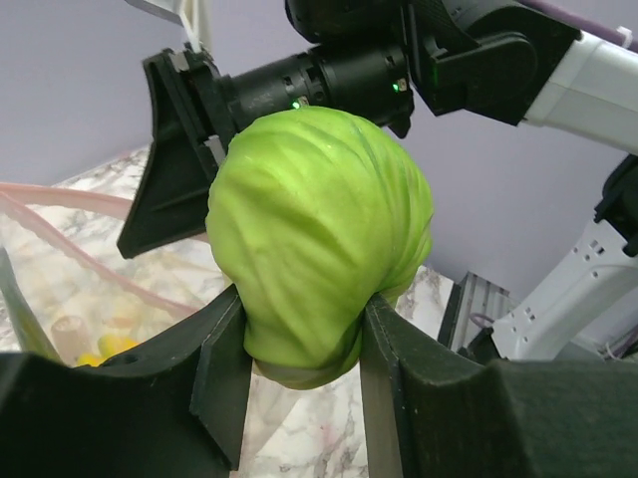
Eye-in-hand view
(1) If I'm looking through this camera, how far away is point (x=58, y=18)? Give it in cm. Tell me briefly.
Solution: I'd say 57.1 centimeters.
(2) How far does the camera sit from point (x=370, y=245)? Give it in cm. Tell me briefly.
Solution: 11.1 centimeters, roughly.
(3) Tell me how far it is between point (x=238, y=158) and point (x=370, y=245). Give it in cm. Tell me briefly.
Solution: I'd say 4.6 centimeters.
(4) How far is point (x=373, y=332) from point (x=58, y=18)? Give it in cm. Tell me briefly.
Solution: Roughly 71.7 centimeters in a straight line.
(5) Estimate the depth separation of point (x=572, y=59) relative to point (x=373, y=332). Give it in cm. Tell me briefly.
Solution: Depth difference is 12.3 centimeters.
